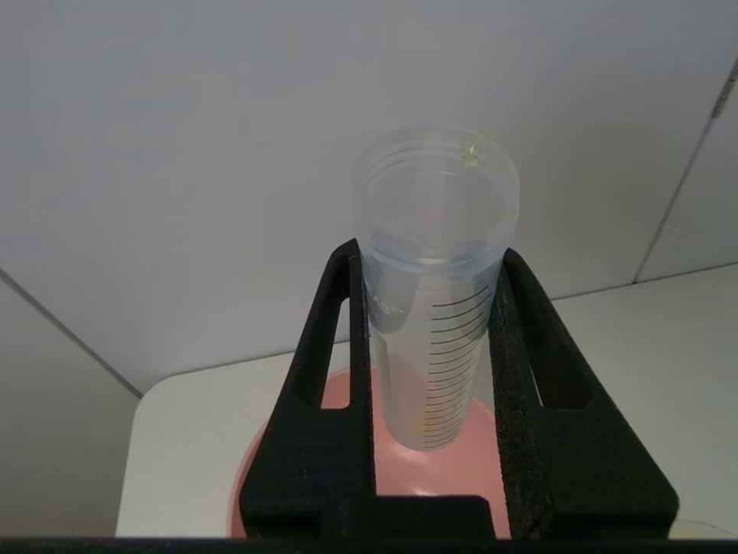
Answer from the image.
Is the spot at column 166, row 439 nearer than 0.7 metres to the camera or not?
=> Yes.
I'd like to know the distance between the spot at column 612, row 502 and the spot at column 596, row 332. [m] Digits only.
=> 0.335
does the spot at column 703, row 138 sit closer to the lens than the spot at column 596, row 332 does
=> Yes.
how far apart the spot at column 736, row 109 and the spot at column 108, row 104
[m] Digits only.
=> 0.319
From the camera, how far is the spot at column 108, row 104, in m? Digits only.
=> 0.208
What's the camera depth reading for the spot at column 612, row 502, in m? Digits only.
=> 0.062
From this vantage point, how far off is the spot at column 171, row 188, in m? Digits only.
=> 0.248
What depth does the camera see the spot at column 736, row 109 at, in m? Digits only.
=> 0.267
